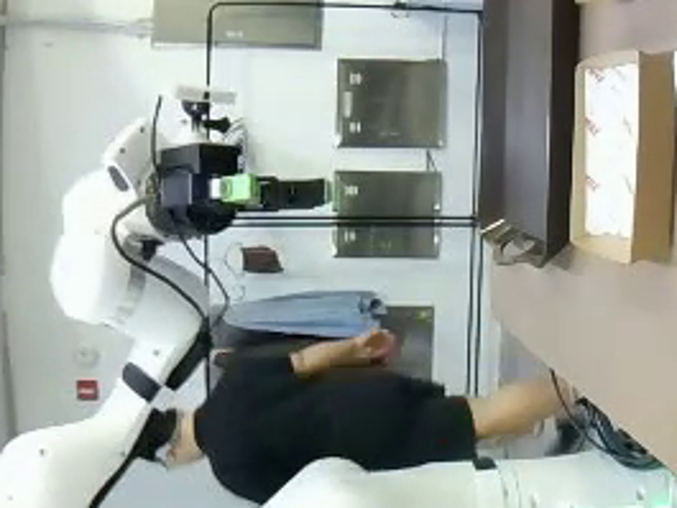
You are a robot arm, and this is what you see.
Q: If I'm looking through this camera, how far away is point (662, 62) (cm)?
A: around 56.8 cm
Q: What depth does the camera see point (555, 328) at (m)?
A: around 0.847 m
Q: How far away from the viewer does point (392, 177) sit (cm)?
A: around 433.2 cm
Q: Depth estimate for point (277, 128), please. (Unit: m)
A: around 4.335 m
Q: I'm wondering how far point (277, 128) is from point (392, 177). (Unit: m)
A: around 0.587 m
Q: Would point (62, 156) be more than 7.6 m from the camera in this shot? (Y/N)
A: N
